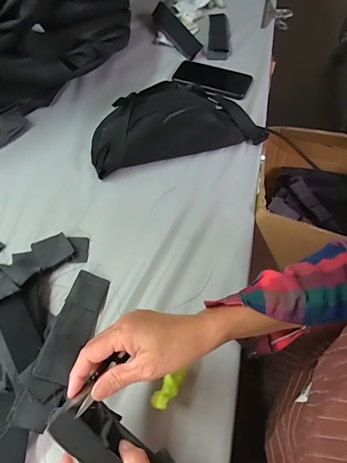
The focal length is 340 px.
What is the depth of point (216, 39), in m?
0.77
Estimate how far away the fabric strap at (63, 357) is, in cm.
42.5
